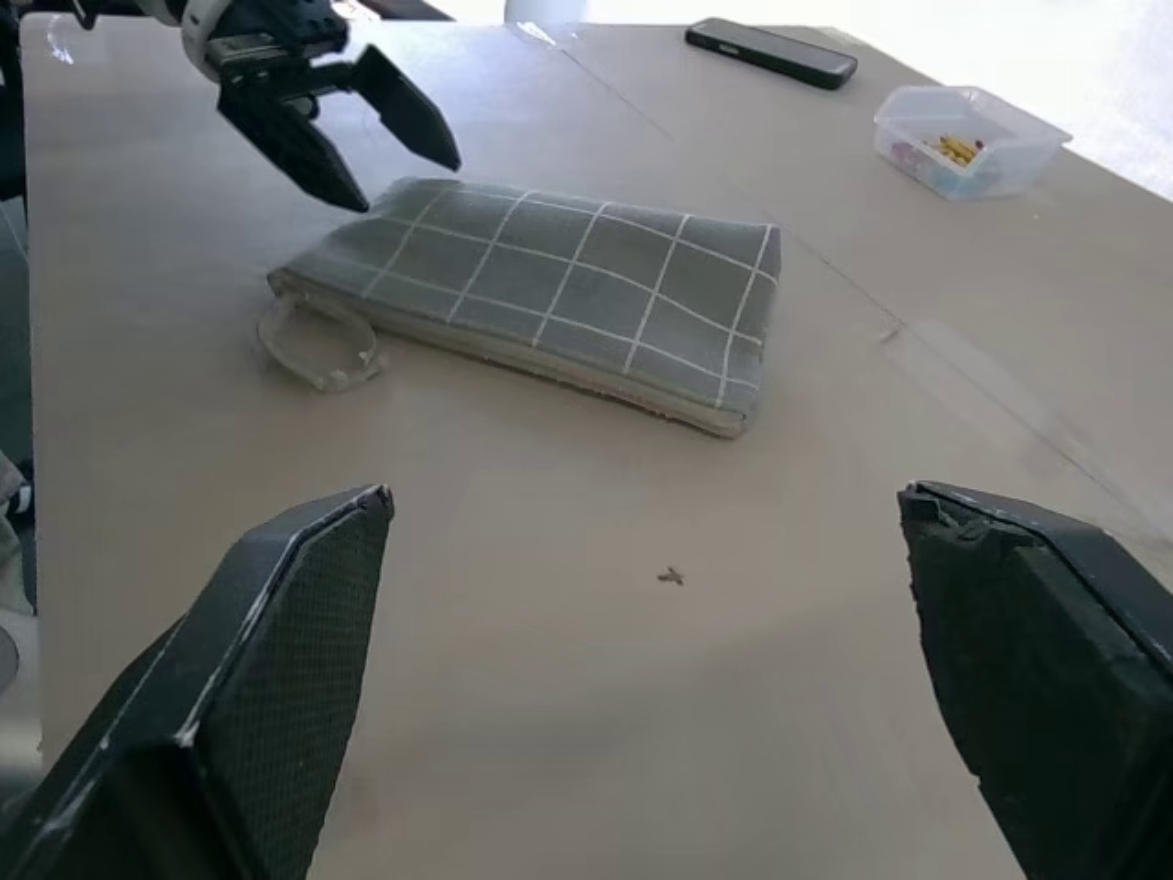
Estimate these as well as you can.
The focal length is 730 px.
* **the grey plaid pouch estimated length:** 8.7 inches
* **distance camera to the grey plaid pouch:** 13.1 inches
